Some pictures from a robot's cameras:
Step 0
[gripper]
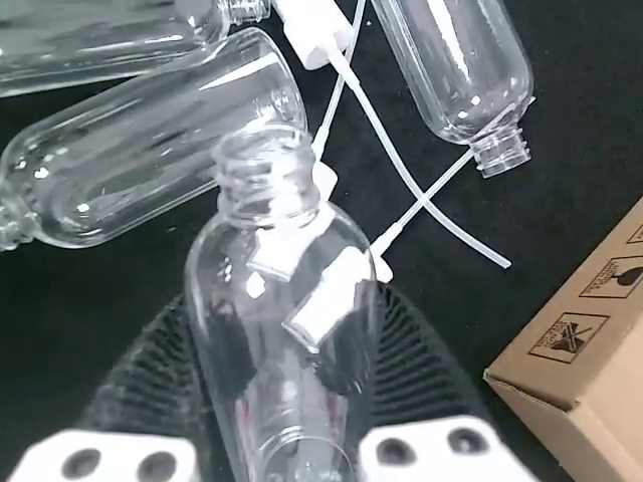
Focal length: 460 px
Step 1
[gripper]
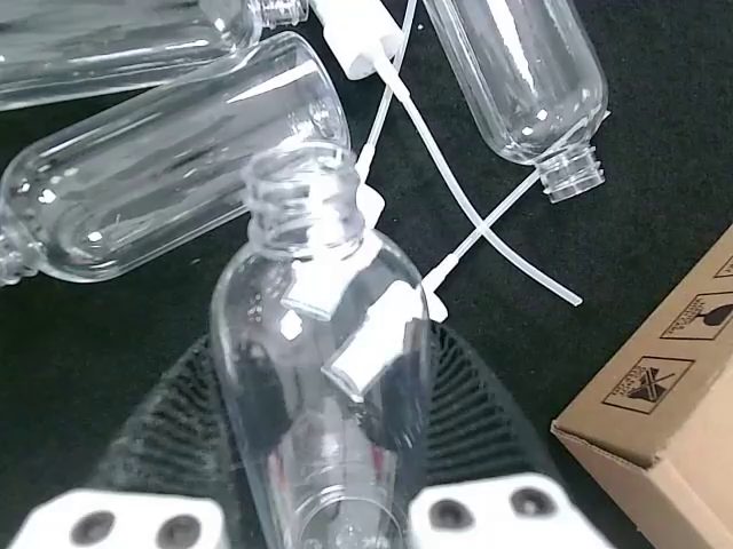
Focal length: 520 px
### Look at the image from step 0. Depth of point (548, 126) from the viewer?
Looks like 20.2 centimeters.

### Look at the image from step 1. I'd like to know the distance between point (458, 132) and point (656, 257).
That's roughly 9.1 centimeters.

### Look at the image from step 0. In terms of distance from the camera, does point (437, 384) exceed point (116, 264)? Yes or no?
No.

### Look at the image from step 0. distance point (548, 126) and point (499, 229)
Somewhere around 5.2 centimeters.

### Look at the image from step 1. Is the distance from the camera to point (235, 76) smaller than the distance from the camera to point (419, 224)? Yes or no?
Yes.

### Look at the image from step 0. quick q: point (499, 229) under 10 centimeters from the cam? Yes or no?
No.

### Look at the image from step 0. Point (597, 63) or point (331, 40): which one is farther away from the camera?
Point (597, 63) is farther.

